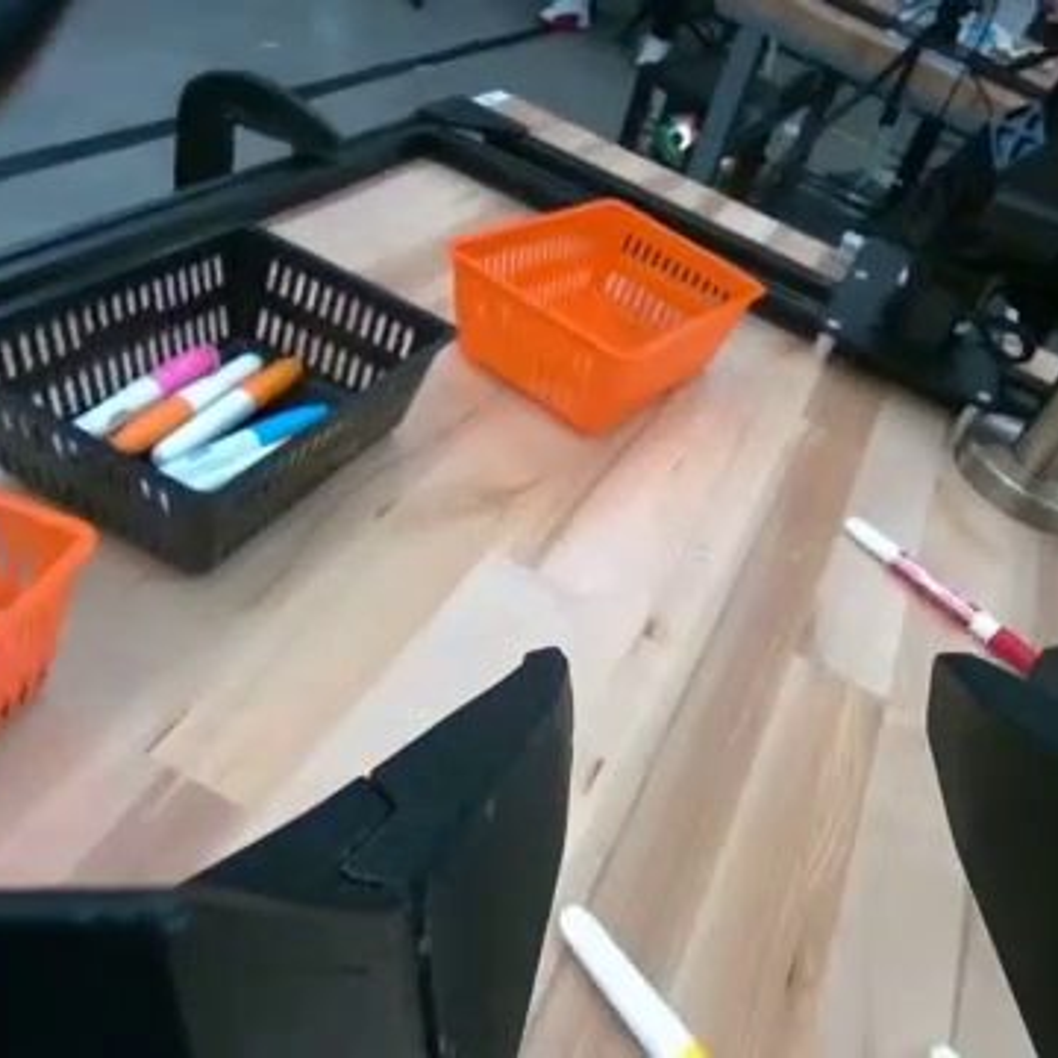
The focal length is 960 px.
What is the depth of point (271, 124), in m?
0.55
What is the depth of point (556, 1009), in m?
0.26
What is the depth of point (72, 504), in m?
0.33
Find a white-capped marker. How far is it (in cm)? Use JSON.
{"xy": [586, 936], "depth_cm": 27.6}
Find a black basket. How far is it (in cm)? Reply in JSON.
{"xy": [239, 292], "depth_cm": 41.9}
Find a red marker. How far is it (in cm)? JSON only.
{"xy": [865, 533], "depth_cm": 48.4}
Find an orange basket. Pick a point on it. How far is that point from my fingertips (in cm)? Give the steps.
Where the fingertips would meet: pixel (761, 705), depth ≈ 11.0 cm
Orange basket: pixel (603, 307), depth ≈ 57.0 cm
Ahead = object depth − fingertip depth = 57.0 − 11.0 = 46.0 cm
Right of the fingertips ≈ -5.2 cm
Down from the fingertips ≈ -15.7 cm
Total distance = √(ahead² + right² + down²) = √(46.0² + (-5.2)² + (-15.7)²) = 48.9 cm
